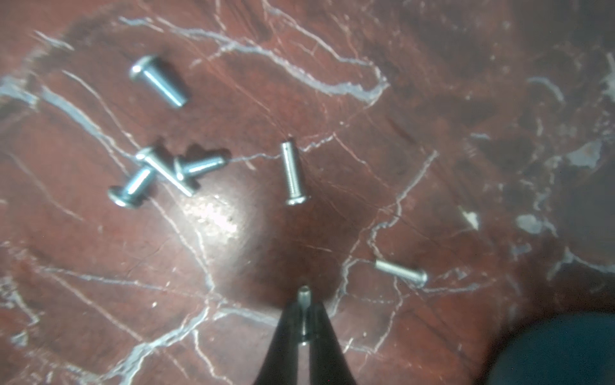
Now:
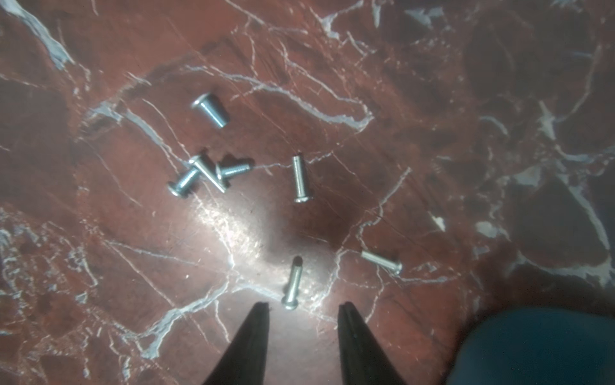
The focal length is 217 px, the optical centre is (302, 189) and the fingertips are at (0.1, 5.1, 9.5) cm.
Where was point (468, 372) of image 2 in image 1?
out of view
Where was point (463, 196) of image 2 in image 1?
[503, 185]
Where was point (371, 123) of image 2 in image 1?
[385, 92]
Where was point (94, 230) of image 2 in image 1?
[23, 254]
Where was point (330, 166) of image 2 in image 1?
[333, 154]
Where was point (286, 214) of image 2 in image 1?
[277, 220]
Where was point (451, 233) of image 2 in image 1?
[486, 231]
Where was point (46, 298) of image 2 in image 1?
out of view
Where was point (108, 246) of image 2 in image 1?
[44, 273]
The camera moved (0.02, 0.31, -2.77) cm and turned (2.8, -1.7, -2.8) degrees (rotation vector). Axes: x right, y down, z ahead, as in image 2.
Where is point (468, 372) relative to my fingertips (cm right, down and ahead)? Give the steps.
In image 1: out of view, so can't triangulate
Depth by eye ≈ 11.5 cm
Right of the camera ≈ 8.8 cm
Down from the camera ≈ 9.1 cm
Offset = (right, down, depth) − fingertips = (8.8, 9.1, 11.5) − (0.1, 5.1, 9.5) = (8.7, 4.0, 2.0) cm
Between the fingers? no
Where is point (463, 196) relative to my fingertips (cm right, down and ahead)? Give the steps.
In image 1: (503, 185)
Lens distortion: small
Without the rotation = (503, 185) rotated by (-2.8, 1.7, 2.8) degrees = (515, 206)
Shift in x = 515 − 463 = 52 px
Pixels from centre = 515 − 302 = 213 px
Depth = (focal length × move right − pixels from centre × move ahead) / shift = (217 × 0.02 − 213 × (-2.77)) / 52 = (4.34 − (-590.01)) / 52 = 594.35 / 52 = 11.4 cm
Right of the camera = (x − centre x) × depth / focal length = (463 − 302) × 11.4 / 217 = 8.5 cm
Down from the camera = (y − centre y) × depth / focal length = (196 − 189) × 11.4 / 217 = 0.4 cm
Offset = (right, down, depth) − fingertips = (8.5, 0.4, 11.4) − (0.1, 5.1, 9.5) = (8.4, -4.7, 1.9) cm
Between the fingers? no
